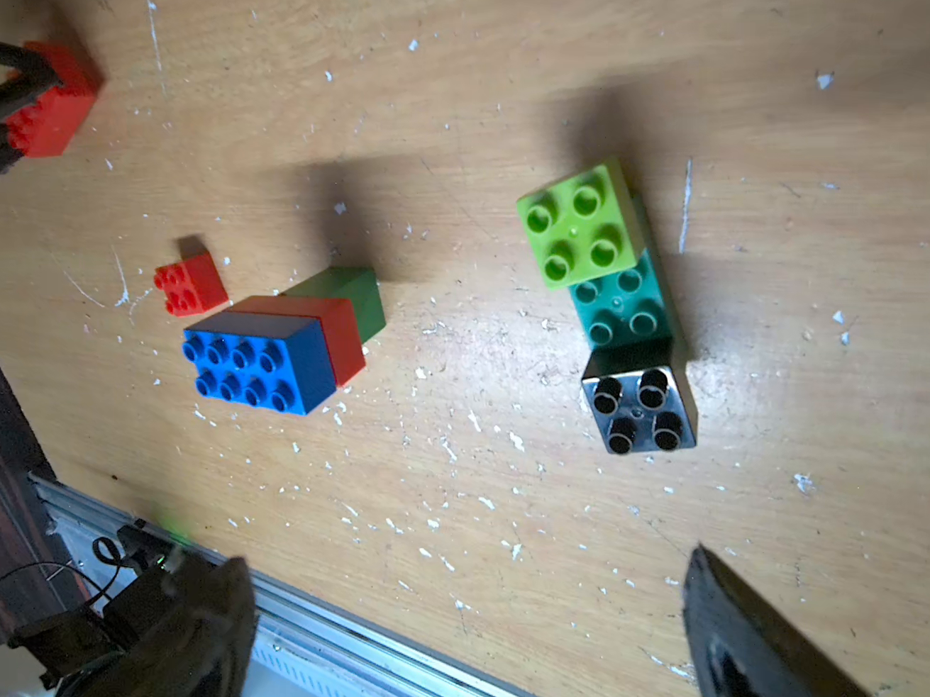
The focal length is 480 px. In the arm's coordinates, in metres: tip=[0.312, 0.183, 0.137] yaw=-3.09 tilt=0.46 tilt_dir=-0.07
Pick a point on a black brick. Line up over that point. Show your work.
Black brick: pixel (639, 408)
Spot straight below the gripper: (583, 346)
Offset right in the picture: about 0.025 m
Offset up in the picture: about -0.010 m
Picture right, in the arm's axes = (cos(yaw), sin(yaw)) = (cos(-3.09), sin(-3.09)) = (-0.999, -0.052)
Picture up, in the arm's axes = (-sin(yaw), cos(yaw)) = (0.052, -0.999)
Move = offset right * picture right + offset up * picture up = 0.025 * (-0.999, -0.052) + (-0.010) * (0.052, -0.999) = (-0.025, 0.009) m
Target = tip + move = (0.312, 0.183) + (-0.025, 0.009) = (0.287, 0.192) m
Length of the move = sqrt((-0.025)^2 + 0.009^2) = 0.027 m
Lined up to begin with (within 0.02 m)? 0.027 >= 0.02, so no
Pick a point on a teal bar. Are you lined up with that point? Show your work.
Teal bar: pixel (623, 310)
Spot straight below the gripper: (583, 346)
Offset right in the picture: about 0.013 m
Offset up in the picture: about 0.014 m
Picture right, in the arm's axes = (cos(yaw), sin(yaw)) = (cos(-3.09), sin(-3.09)) = (-0.999, -0.052)
Picture up, in the arm's axes = (-sin(yaw), cos(yaw)) = (0.052, -0.999)
Move = offset right * picture right + offset up * picture up = 0.013 * (-0.999, -0.052) + 0.014 * (0.052, -0.999) = (-0.012, -0.015) m
Target = tip + move = (0.312, 0.183) + (-0.012, -0.015) = (0.300, 0.168) m
Length of the move = sqrt((-0.012)^2 + (-0.015)^2) = 0.019 m
Lined up (within 0.02 m)? 0.019 < 0.02, so yes
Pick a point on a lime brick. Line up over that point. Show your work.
Lime brick: pixel (575, 225)
Spot straight below the gripper: (583, 346)
Offset right in the picture: about -0.004 m
Offset up in the picture: about 0.047 m
Picture right, in the arm's axes = (cos(yaw), sin(yaw)) = (cos(-3.09), sin(-3.09)) = (-0.999, -0.052)
Picture up, in the arm's axes = (-sin(yaw), cos(yaw)) = (0.052, -0.999)
Move = offset right * picture right + offset up * picture up = -0.004 * (-0.999, -0.052) + 0.047 * (0.052, -0.999) = (0.006, -0.047) m
Target = tip + move = (0.312, 0.183) + (0.006, -0.047) = (0.318, 0.136) m
Length of the move = sqrt(0.006^2 + (-0.047)^2) = 0.047 m
Lined up to begin with (within 0.02 m)? 0.047 >= 0.02, so no
